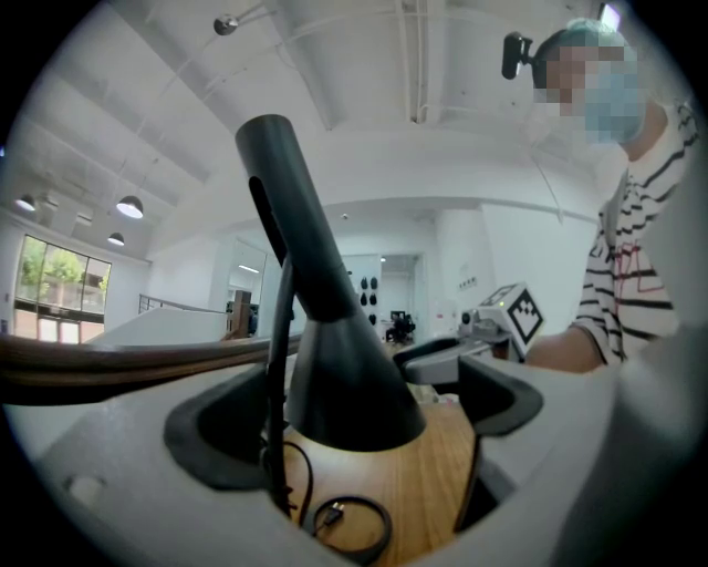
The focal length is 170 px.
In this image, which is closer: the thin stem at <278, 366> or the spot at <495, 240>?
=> The thin stem at <278, 366>.
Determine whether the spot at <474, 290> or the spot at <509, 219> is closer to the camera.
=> The spot at <509, 219>.
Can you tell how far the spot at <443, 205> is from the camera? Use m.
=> 1.59 m.
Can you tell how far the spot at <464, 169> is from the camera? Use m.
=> 1.50 m.
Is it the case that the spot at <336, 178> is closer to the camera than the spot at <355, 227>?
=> Yes.
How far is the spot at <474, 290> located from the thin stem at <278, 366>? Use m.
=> 2.13 m.
